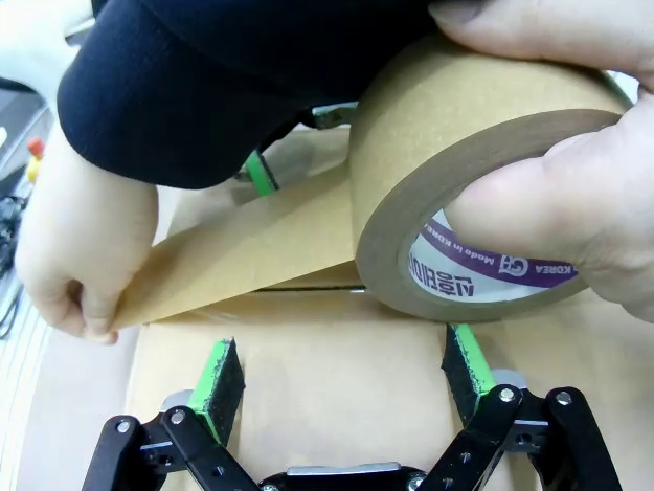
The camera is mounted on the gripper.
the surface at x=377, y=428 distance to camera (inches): 5.0
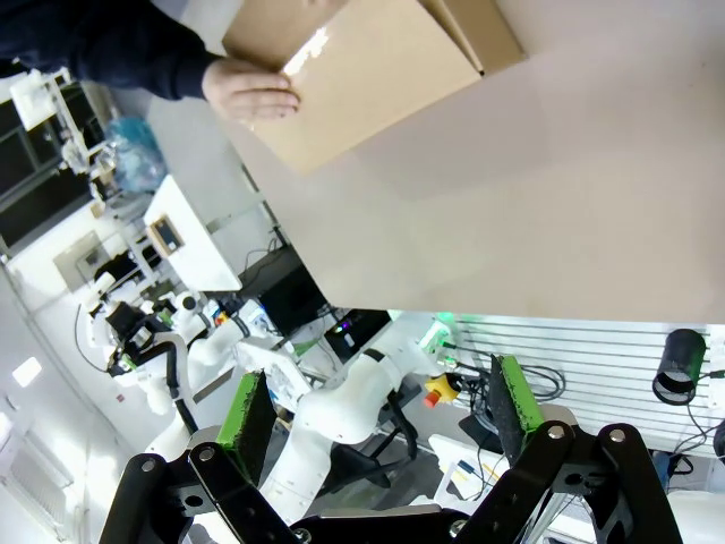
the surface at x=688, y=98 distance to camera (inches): 9.9
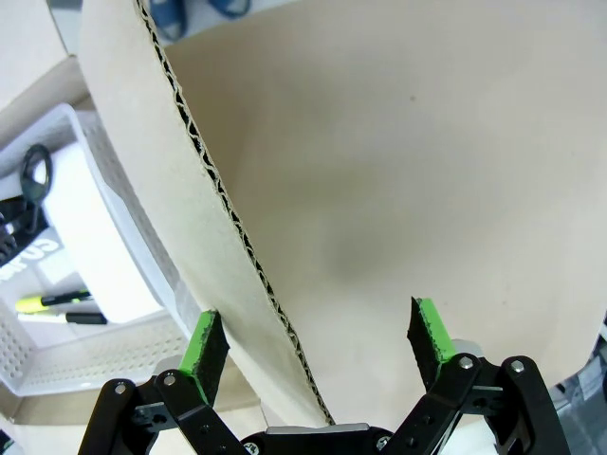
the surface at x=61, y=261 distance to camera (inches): 11.0
